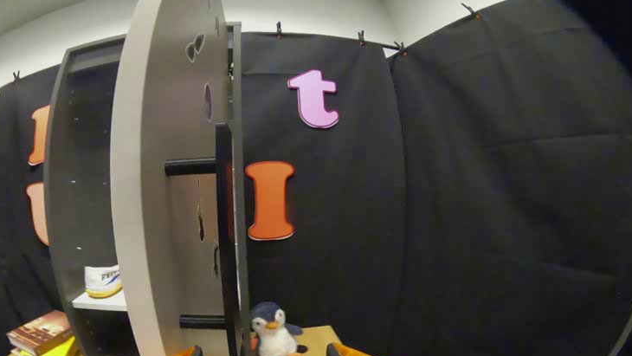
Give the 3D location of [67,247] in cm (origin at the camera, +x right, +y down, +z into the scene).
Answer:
(-44.8, 12.1, 35.5)

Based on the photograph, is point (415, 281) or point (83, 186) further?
point (415, 281)

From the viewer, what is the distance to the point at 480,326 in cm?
68.7

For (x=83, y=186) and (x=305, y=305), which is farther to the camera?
(x=305, y=305)

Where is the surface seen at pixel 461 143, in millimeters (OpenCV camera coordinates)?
(490, -155, 869)

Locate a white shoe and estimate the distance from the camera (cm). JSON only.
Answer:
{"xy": [104, 281], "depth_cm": 37.8}

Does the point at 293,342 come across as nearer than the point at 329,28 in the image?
Yes

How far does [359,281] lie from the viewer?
92.2 centimetres

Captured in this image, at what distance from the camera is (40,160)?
0.666 meters

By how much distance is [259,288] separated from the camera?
0.830m

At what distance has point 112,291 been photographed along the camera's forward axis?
15.00 inches

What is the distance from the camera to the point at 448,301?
0.825m

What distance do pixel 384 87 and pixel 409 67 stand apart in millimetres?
172

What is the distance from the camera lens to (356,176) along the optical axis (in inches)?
37.99

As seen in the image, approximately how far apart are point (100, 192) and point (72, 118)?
22.1 centimetres

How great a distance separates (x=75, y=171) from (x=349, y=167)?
0.795 meters

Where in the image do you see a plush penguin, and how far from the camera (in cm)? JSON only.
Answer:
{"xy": [275, 336], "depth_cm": 61.7}

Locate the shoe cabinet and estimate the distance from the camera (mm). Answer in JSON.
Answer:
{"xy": [83, 196], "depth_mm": 445}

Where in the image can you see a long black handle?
[225,240]

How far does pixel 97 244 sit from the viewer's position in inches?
18.57

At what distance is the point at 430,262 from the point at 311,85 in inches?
32.66
